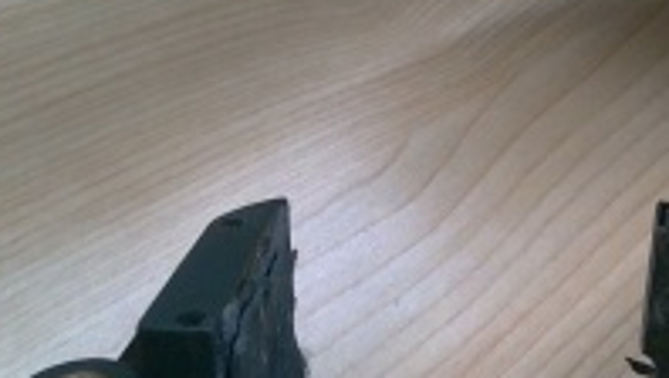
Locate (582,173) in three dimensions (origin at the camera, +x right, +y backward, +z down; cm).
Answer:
(6.6, -18.9, -0.4)

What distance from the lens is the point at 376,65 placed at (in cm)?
19.1

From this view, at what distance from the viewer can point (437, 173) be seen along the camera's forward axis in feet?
0.59

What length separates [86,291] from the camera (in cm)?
14.8

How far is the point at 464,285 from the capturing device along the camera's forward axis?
0.17m

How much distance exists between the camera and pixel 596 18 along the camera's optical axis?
218mm

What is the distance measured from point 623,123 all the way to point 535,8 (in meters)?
0.04

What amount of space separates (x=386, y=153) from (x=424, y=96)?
0.02 m

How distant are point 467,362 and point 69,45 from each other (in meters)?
0.12

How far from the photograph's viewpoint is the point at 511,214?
7.02 inches

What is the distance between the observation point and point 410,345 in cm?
15.6

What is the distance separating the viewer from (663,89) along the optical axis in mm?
211

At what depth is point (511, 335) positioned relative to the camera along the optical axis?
162 mm

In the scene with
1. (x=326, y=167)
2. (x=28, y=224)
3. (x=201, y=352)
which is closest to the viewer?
(x=201, y=352)

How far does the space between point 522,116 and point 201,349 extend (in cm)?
14.2

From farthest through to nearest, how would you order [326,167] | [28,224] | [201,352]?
1. [326,167]
2. [28,224]
3. [201,352]

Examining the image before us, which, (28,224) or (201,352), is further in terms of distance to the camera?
(28,224)

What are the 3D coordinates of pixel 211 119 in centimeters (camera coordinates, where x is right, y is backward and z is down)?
(-2.8, -17.3, -1.6)

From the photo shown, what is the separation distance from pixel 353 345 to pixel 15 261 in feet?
0.23

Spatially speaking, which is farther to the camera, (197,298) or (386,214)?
(386,214)

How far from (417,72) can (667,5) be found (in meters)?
0.10

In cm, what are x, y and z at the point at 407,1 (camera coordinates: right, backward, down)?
(2.0, -20.4, -5.1)
